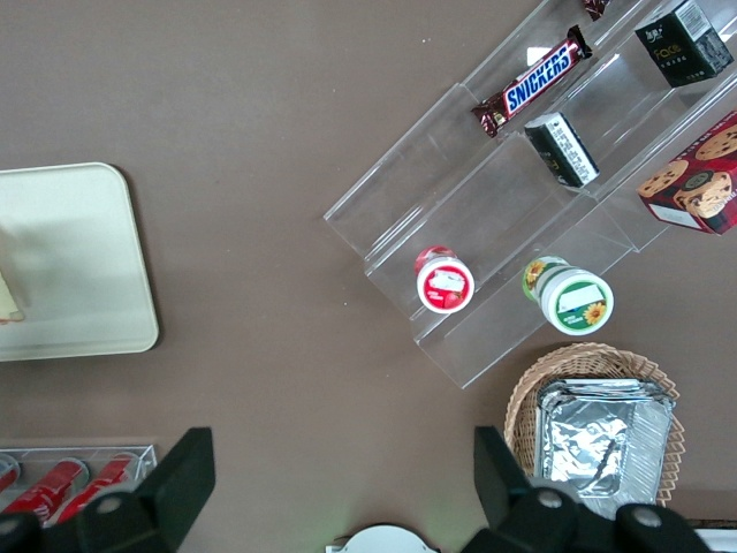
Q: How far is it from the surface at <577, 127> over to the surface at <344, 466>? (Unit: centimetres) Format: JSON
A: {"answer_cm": 56.5}
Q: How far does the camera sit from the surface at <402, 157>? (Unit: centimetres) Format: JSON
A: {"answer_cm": 56.6}
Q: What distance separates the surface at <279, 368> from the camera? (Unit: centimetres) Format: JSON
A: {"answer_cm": 64.9}
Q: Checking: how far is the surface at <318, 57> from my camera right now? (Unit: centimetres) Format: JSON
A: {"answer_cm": 54.1}
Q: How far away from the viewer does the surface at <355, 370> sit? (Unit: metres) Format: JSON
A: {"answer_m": 0.647}
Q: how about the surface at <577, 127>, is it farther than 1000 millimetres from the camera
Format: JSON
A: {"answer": false}
